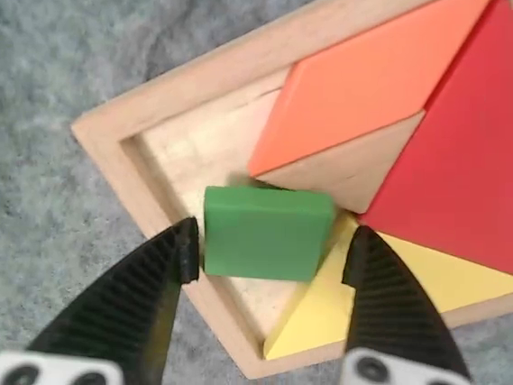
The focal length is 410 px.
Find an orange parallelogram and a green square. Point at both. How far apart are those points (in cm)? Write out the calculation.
Orange parallelogram: at (352, 87), depth ≈ 10.4 cm
Green square: at (269, 230), depth ≈ 11.6 cm
Offset across the image ≈ 4.3 cm
Depth offset = 11.6 - 10.4 = 1.2 cm
Distance = √(offset across the image² + depth offset²) = √(4.3² + 1.2²) = 4.5 cm
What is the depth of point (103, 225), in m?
0.139
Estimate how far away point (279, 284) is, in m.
0.145
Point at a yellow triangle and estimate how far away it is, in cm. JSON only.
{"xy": [318, 312], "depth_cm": 14.1}
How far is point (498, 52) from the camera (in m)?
0.098
